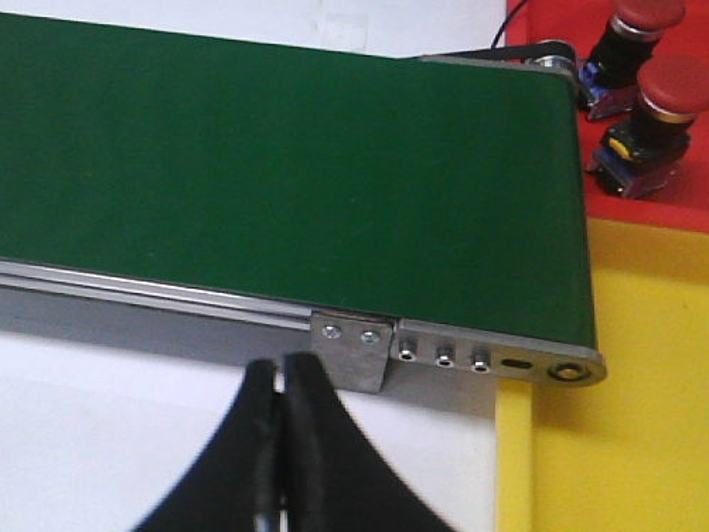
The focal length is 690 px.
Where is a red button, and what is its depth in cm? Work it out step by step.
Pixel: (647, 4)
Endpoints: (613, 4), (684, 4)
Apparent span = 684 − 613 = 71 px
Real span ≈ 3.6 cm
Depth = focal length × real span / apparent span = 690 × 3.6 / 71 = 35.0 cm
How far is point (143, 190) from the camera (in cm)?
31.2
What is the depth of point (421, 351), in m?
0.277
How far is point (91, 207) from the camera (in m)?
0.306
